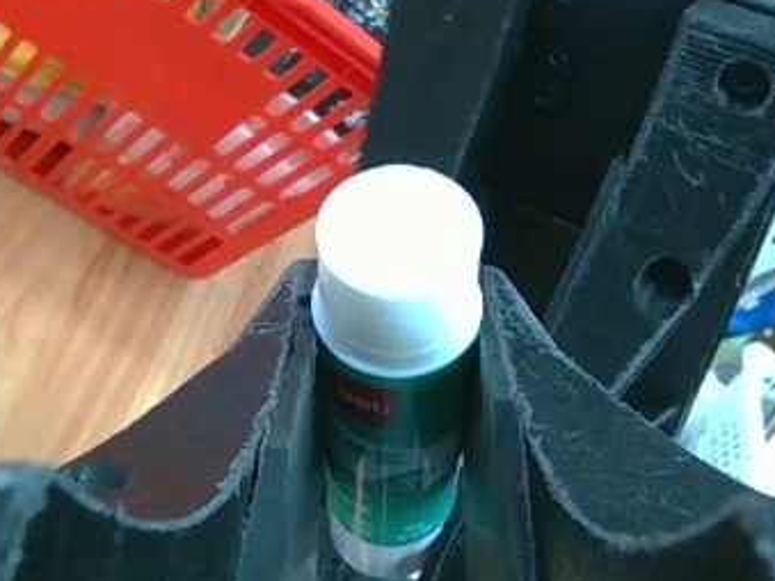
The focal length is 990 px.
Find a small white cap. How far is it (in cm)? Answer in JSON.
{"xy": [398, 225], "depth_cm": 10.2}
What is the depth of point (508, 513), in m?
0.091
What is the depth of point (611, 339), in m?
0.154
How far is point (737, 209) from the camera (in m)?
0.150
